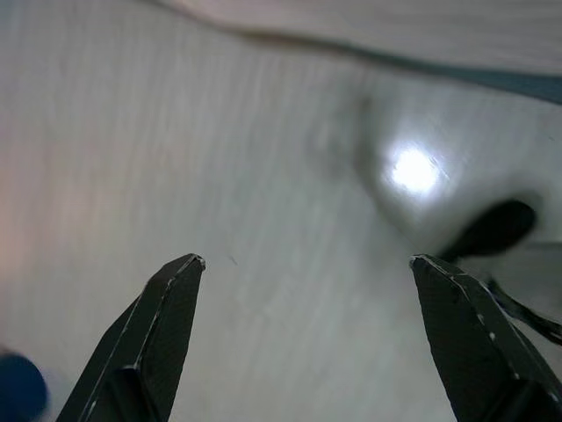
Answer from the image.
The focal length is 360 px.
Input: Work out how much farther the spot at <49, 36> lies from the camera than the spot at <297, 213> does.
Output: Roughly 0.198 metres
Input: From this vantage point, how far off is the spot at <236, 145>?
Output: Roughly 0.654 metres
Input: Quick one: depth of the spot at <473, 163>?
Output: Roughly 0.561 metres
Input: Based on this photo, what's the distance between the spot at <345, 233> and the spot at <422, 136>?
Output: Roughly 0.205 metres
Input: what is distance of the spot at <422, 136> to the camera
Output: Roughly 0.577 metres
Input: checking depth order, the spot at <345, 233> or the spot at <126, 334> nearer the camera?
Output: The spot at <126, 334>
